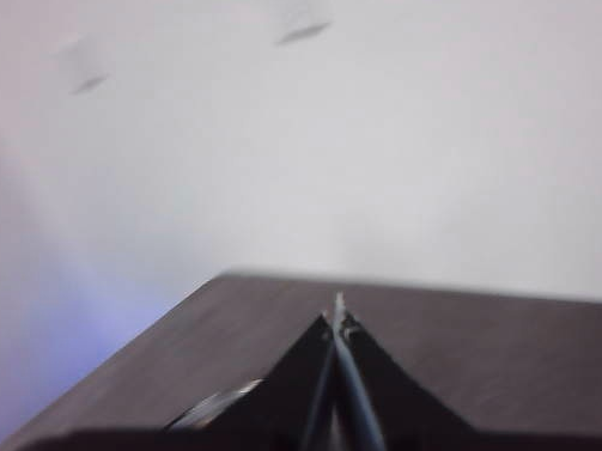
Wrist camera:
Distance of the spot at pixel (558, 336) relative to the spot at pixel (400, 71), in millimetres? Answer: 428 millimetres.
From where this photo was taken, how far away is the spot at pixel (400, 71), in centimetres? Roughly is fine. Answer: 76 centimetres.
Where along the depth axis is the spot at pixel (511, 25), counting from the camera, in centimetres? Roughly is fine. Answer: 65 centimetres.
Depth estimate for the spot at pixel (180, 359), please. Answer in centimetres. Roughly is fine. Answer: 95 centimetres.
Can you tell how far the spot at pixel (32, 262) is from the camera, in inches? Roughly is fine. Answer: 61 inches.
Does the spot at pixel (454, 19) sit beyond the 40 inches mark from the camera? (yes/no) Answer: No.
